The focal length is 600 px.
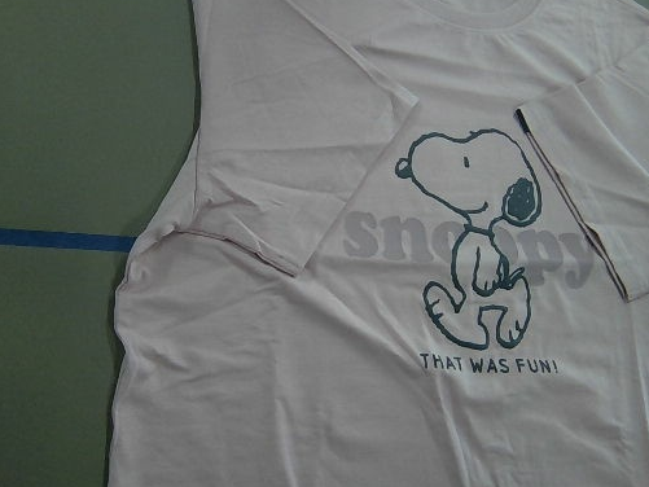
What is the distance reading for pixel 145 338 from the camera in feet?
1.185

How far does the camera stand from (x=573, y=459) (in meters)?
0.430

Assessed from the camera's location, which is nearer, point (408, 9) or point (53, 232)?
point (53, 232)

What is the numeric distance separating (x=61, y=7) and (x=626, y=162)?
45.1 cm

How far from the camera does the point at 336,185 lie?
426mm

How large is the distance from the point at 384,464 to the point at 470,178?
0.218 meters

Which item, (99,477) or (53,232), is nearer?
(99,477)

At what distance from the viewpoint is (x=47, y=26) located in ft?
1.287

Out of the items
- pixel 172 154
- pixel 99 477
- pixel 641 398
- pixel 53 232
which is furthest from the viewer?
pixel 641 398

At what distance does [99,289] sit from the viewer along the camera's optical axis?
0.363 metres

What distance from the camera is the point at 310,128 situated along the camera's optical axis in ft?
1.414

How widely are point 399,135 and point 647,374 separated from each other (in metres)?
0.262

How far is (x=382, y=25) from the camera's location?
0.472 m

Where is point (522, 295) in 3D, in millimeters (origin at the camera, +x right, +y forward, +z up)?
(147, 451, -39)

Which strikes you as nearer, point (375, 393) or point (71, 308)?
point (71, 308)

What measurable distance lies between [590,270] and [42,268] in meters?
0.392

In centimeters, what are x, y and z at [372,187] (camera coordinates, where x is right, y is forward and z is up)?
(3.5, 43.6, 4.1)

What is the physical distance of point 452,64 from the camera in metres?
0.483

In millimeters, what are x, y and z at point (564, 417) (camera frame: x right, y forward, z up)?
(170, 436, -124)

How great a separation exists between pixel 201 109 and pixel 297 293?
0.142 metres

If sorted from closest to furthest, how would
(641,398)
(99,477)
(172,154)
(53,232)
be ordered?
1. (99,477)
2. (53,232)
3. (172,154)
4. (641,398)

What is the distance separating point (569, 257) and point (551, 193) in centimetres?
5.2

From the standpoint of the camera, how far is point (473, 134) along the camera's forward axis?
474 mm
